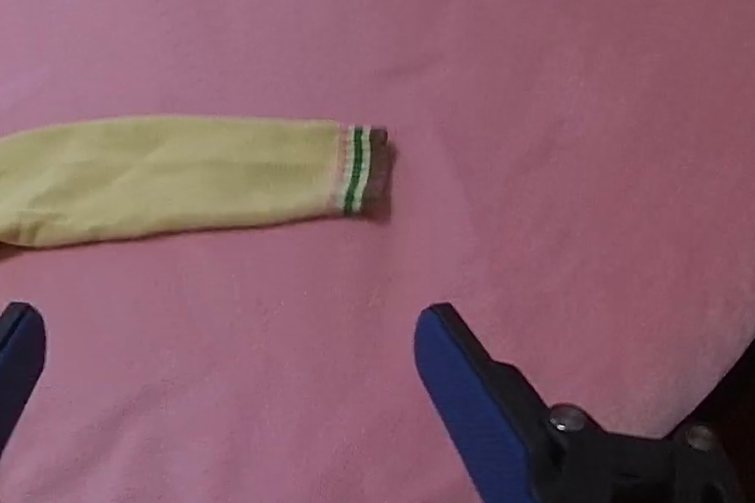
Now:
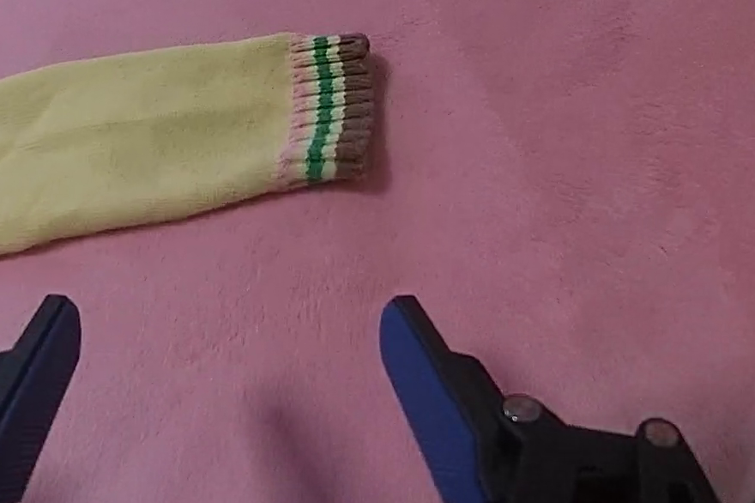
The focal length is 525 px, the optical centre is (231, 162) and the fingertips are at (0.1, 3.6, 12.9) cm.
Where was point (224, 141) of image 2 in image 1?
[292, 182]
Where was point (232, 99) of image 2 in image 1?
[298, 158]
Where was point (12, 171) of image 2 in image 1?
[134, 182]
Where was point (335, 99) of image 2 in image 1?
[363, 165]
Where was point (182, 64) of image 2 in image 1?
[265, 132]
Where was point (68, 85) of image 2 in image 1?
[180, 131]
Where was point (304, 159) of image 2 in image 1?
[343, 198]
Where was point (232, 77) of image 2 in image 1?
[299, 144]
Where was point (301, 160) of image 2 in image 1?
[341, 198]
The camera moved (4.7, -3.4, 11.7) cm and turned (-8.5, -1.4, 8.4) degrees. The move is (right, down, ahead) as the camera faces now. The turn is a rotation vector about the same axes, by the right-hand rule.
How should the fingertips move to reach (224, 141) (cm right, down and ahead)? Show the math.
Match in image 1: (292, 182)
Lens distortion: small
Without the rotation = (292, 182) rotated by (8.5, 1.4, -8.4) degrees = (302, 94)
Parallax in x = 302 - 224 = 78 px
Pixels from centre = 302 - 231 = 71 px
Depth = (focal length · move right - pixels from centre · move ahead) / parallax = (525 · 4.7 - 71 · 11.7) / 78 = (2467.5 - 830.7) / 78 = 1636.8 / 78 = 21.0 cm
Right of the camera = (x - centre x) · depth / focal length = (224 - 231) · 21.0 / 525 = -0.3 cm
Down from the camera = (y - centre y) · depth / focal length = (141 - 162) · 21.0 / 525 = -0.8 cm
From the fingertips = (right, down, depth) - fingertips = (-0.3, -0.8, 21.0) - (0.1, 3.6, 12.9) = (-0.4, -4.4, 8.1) cm
Between the fingers? no
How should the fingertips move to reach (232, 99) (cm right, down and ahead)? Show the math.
Match in image 1: (298, 158)
Lens distortion: small
Without the rotation = (298, 158) rotated by (8.5, 1.4, -8.4) degrees = (305, 69)
Parallax in x = 305 - 232 = 73 px
Pixels from centre = 305 - 231 = 74 px
Depth = (focal length · move right - pixels from centre · move ahead) / parallax = (525 · 4.7 - 74 · 11.7) / 73 = (2467.5 - 865.8) / 73 = 1601.7 / 73 = 21.9 cm
Right of the camera = (x - centre x) · depth / focal length = (232 - 231) · 21.9 / 525 = 0.0 cm
Down from the camera = (y - centre y) · depth / focal length = (99 - 162) · 21.9 / 525 = -2.6 cm
From the fingertips = (right, down, depth) - fingertips = (0.0, -2.6, 21.9) - (0.1, 3.6, 12.9) = (-0.1, -6.2, 9.0) cm
Between the fingers? no
